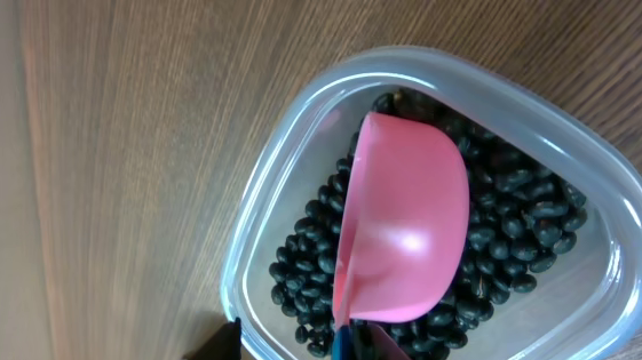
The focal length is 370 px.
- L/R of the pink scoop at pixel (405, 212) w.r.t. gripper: right
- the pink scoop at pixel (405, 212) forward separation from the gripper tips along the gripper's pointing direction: 0.040 m
